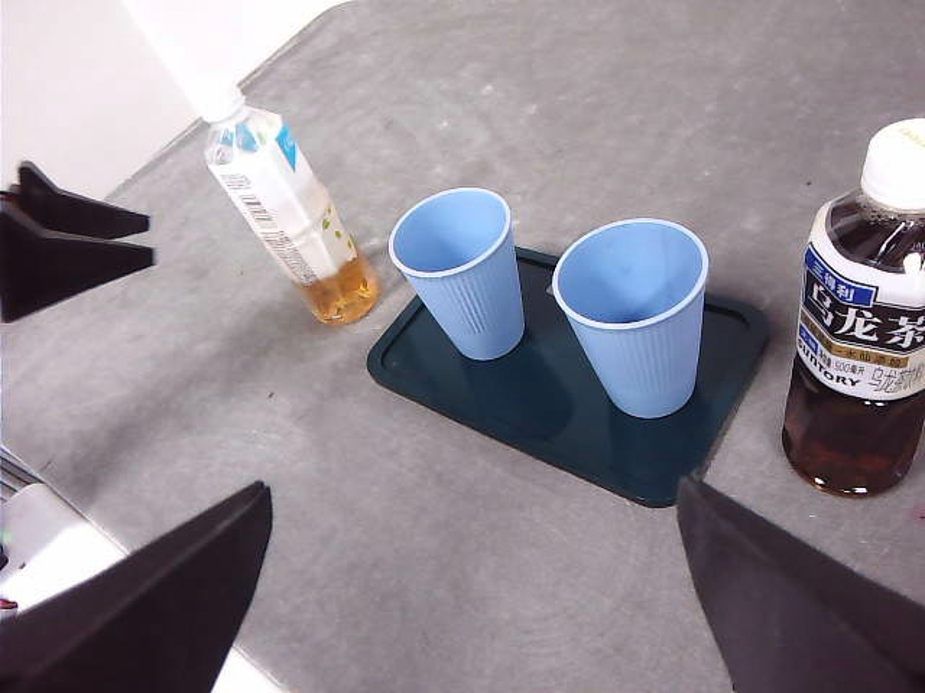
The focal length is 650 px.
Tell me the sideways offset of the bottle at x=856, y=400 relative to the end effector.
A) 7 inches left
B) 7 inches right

B

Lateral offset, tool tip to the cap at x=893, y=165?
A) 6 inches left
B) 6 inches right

B

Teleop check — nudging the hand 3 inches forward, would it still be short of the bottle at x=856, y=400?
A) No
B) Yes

B

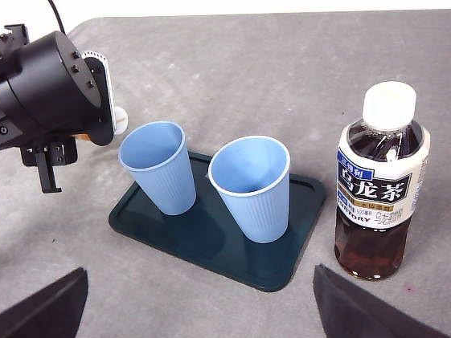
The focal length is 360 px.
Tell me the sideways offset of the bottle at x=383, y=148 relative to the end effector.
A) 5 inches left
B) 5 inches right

B

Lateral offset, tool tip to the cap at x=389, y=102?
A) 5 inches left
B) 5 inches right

B

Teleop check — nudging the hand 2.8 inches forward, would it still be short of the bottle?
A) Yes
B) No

A

